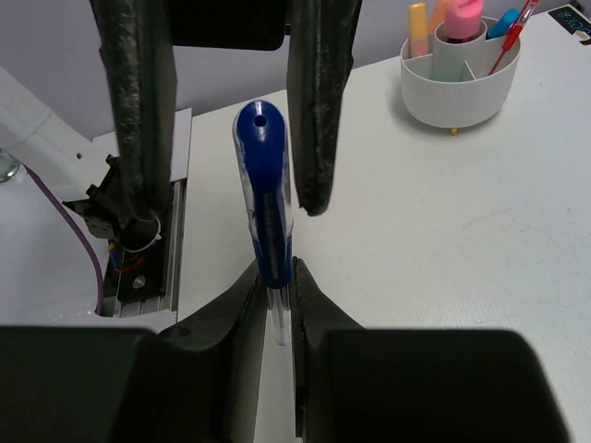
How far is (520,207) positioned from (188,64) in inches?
22.83

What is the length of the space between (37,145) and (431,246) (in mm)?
447

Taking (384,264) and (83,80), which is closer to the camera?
(384,264)

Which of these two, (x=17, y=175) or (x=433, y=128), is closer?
(x=433, y=128)

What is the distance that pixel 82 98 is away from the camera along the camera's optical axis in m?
0.671

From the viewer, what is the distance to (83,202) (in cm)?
42.2

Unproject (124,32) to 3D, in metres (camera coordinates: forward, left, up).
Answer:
(0.063, 0.030, 0.034)

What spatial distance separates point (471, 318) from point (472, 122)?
275mm

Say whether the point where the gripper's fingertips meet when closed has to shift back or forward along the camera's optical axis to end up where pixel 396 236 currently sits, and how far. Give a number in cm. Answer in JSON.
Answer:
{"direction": "forward", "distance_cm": 30.6}

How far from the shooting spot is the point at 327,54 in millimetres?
73

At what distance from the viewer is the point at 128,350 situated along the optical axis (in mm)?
33

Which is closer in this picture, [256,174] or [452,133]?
[256,174]

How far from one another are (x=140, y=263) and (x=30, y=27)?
418 millimetres

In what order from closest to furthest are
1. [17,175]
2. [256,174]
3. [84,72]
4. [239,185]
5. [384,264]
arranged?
[256,174], [384,264], [239,185], [84,72], [17,175]

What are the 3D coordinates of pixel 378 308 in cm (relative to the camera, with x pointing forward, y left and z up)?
(41.2, -9.4, -9.3)

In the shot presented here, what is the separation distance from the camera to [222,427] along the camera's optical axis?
0.069 meters

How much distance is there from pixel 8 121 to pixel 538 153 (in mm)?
606

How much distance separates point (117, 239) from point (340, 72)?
49.1cm

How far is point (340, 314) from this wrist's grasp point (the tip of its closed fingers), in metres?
0.062

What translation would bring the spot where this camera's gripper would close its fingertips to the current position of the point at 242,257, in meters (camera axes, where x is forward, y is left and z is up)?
(0.347, 0.067, -0.026)

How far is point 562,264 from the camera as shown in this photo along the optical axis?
0.388 m

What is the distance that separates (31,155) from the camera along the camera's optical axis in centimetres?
37.2

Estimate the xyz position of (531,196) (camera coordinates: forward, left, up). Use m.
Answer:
(0.440, -0.290, 0.038)

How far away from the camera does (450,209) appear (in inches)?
17.98

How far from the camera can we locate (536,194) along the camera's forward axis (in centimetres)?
43.9

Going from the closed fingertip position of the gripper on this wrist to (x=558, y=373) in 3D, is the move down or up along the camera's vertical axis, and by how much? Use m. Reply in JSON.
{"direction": "down", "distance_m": 0.121}

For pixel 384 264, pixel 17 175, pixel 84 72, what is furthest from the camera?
pixel 17 175
